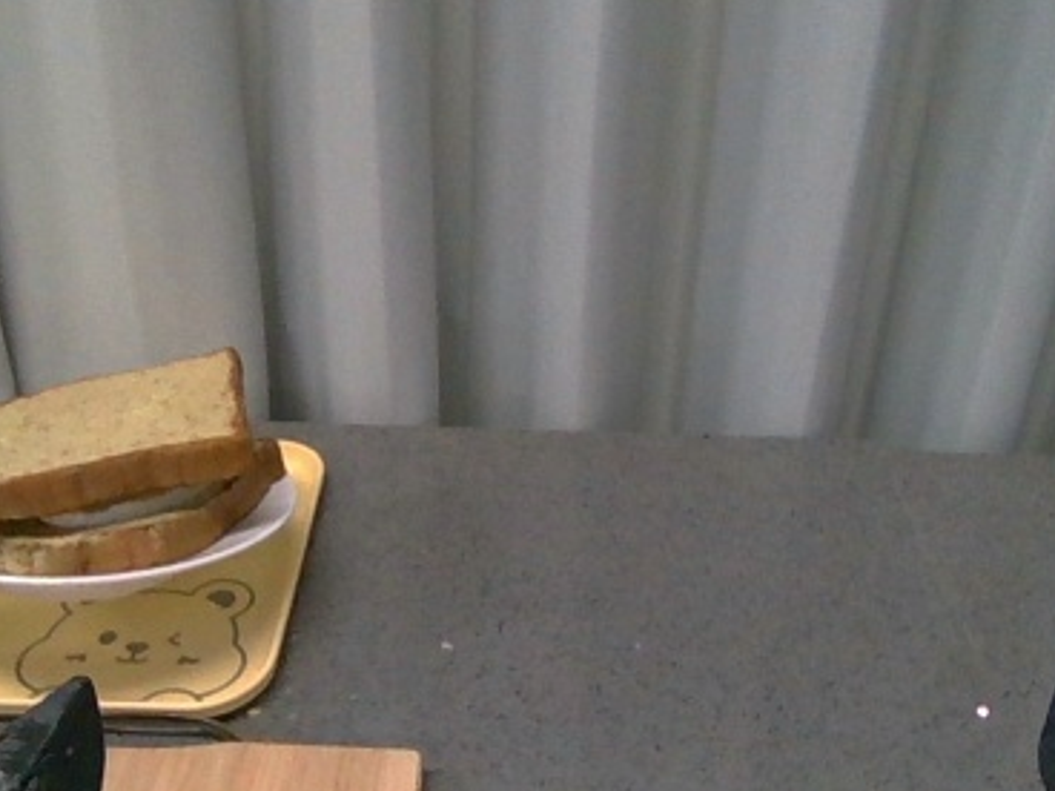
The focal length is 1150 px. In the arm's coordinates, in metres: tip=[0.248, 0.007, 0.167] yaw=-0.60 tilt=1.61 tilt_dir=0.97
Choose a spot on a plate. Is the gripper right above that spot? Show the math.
Plate: pixel (256, 520)
Where the gripper would land: below the picture
Offset right in the picture ≈ -0.107 m
Offset up in the picture ≈ 0.375 m
Picture right, in the arm's axes = (cos(yaw), sin(yaw)) = (cos(-0.60), sin(-0.60)) = (0.825, -0.565)
Picture up, in the arm's axes = (-sin(yaw), cos(yaw)) = (0.565, 0.825)
Move = offset right × picture right + offset up × picture up = -0.107 × (0.825, -0.565) + 0.375 × (0.565, 0.825) = (0.124, 0.370) m
Goal = tip + move = (0.248, 0.007) + (0.124, 0.370) = (0.372, 0.377) m
Distance to move = √(0.124² + 0.370²) = 0.390 m
Lined up (within 0.02 m)? 0.390 ≥ 0.02, so no
